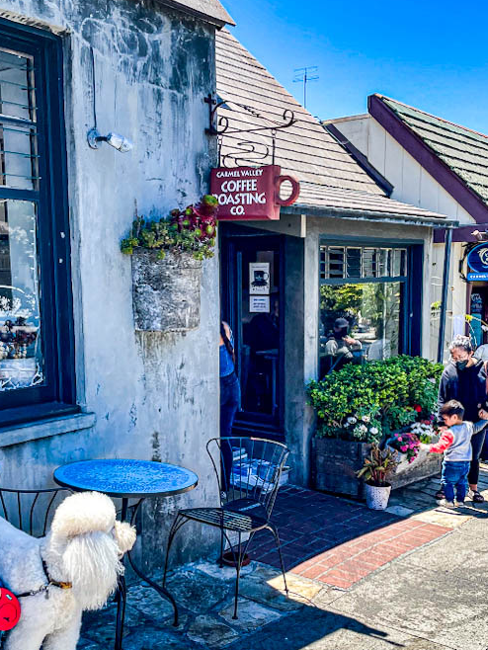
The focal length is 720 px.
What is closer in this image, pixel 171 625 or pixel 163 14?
pixel 171 625

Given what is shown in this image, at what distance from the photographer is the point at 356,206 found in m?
7.83

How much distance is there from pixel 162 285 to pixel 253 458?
286cm

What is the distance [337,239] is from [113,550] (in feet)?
18.3

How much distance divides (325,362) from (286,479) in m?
1.43

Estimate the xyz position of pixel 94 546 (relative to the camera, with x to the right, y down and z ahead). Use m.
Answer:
(-0.70, 1.03, 3.26)

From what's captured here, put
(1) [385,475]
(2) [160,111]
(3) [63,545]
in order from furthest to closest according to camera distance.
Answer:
(1) [385,475]
(2) [160,111]
(3) [63,545]

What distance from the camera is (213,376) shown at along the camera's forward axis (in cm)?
585

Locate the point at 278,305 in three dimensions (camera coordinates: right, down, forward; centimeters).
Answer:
(37, -21, 792)

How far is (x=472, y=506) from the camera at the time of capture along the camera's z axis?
7.30 m

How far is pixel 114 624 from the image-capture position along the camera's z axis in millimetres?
4426

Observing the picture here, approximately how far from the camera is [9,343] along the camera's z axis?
476 cm

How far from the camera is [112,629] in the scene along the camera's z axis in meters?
4.36

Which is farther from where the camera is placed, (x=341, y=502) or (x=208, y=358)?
(x=341, y=502)

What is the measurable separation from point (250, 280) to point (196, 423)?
2.80 metres

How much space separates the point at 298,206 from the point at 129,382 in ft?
8.57

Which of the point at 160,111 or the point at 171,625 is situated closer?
the point at 171,625

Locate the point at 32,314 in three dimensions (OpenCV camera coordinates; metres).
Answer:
(-1.45, -0.07, 4.88)

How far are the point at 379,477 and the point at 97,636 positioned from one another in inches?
143

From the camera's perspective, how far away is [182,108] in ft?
18.2

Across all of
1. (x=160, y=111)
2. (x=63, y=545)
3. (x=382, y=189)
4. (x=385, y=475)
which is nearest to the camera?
(x=63, y=545)

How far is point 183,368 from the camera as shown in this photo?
5.55 m

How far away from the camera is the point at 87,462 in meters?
4.70
